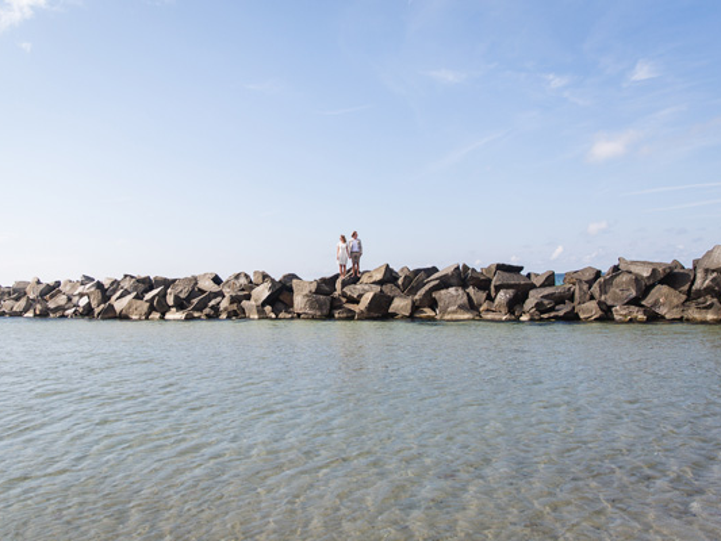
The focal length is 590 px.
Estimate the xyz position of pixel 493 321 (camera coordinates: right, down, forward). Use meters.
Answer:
(4.96, 1.91, 22.11)

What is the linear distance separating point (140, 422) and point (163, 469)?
1.94 m

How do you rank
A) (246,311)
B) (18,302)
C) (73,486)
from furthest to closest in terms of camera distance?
(18,302) → (246,311) → (73,486)

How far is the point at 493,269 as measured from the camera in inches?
969

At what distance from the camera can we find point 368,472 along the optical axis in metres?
5.26

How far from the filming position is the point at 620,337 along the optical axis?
54.0 feet

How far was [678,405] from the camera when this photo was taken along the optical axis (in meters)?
8.01

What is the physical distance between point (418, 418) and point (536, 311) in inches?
631

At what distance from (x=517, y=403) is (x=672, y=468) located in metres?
2.73

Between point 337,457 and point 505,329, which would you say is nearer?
point 337,457

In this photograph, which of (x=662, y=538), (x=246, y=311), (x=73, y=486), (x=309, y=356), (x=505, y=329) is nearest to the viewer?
(x=662, y=538)

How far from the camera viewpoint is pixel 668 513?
175 inches

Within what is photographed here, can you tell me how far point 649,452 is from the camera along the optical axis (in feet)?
19.4

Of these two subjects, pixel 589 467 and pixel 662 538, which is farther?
pixel 589 467

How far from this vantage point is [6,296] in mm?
36024

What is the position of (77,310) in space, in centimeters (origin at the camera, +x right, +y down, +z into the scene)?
(-1475, 209, 3013)

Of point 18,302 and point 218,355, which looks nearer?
point 218,355

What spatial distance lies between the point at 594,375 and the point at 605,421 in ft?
11.5

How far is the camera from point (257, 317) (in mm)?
25115

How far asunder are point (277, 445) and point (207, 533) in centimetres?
205

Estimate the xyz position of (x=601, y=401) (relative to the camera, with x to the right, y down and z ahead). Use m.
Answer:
(3.36, 1.83, 8.30)

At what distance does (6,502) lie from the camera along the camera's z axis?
458cm

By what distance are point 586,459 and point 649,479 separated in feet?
2.05
